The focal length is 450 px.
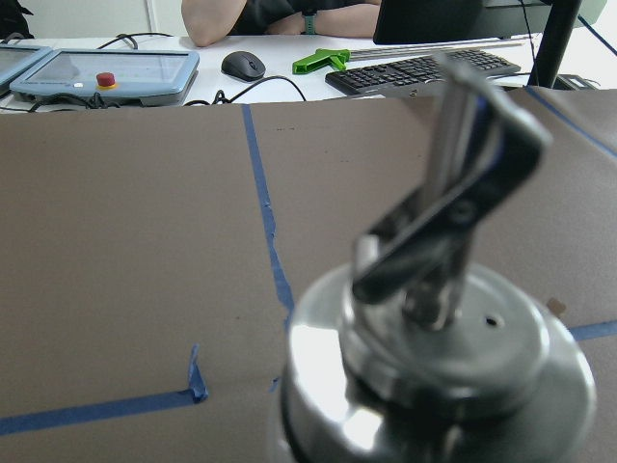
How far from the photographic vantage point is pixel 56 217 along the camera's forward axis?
370 millimetres

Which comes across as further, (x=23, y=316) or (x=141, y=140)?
(x=141, y=140)

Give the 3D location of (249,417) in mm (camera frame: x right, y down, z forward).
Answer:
(-33, 101, 241)

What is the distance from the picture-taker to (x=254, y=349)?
0.903 ft

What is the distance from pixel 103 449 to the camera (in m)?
0.223

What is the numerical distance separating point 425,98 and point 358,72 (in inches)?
13.53

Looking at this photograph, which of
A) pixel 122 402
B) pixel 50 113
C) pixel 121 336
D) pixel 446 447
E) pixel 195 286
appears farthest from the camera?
pixel 50 113

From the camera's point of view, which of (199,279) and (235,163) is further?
(235,163)

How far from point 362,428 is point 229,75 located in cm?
89.4

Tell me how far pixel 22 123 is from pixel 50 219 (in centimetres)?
20.5

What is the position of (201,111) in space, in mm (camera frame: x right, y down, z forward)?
(-133, -146, 547)

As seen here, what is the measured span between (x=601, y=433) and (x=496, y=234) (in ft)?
0.568

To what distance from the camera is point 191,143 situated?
48.2cm

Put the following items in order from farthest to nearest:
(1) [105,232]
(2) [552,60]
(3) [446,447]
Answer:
(2) [552,60] > (1) [105,232] > (3) [446,447]

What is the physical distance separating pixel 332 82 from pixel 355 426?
842 millimetres

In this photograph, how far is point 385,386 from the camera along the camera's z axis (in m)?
0.141

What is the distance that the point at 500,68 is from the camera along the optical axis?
0.988 metres

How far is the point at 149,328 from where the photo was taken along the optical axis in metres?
0.284

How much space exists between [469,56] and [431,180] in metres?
1.027

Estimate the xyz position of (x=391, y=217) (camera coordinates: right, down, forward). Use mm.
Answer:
(28, -4, 150)

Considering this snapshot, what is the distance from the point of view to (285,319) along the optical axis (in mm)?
295

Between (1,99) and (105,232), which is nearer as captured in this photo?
(105,232)

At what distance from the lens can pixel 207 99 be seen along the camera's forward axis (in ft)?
2.692
